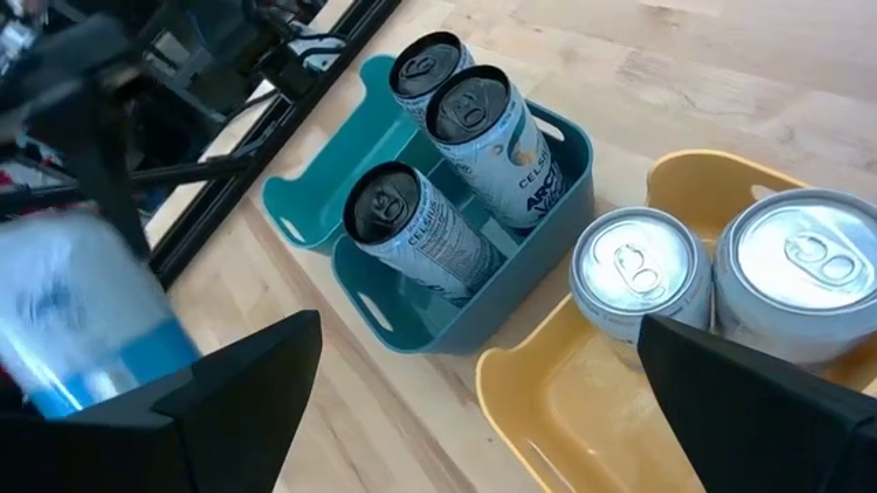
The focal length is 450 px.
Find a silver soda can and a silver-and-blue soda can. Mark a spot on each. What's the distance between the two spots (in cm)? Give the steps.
Silver soda can: at (640, 260), depth ≈ 20.7 cm
Silver-and-blue soda can: at (483, 129), depth ≈ 24.3 cm
Offset across the image ≈ 10.0 cm
Depth offset = 24.3 − 20.7 = 3.6 cm
Straight-line distance = √(offset across the image² + depth offset²) = √(10.0² + 3.6²) = 10.6 cm
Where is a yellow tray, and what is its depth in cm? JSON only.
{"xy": [570, 408], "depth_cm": 30.7}
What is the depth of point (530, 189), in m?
0.29
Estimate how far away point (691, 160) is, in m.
0.26
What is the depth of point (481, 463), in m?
0.33
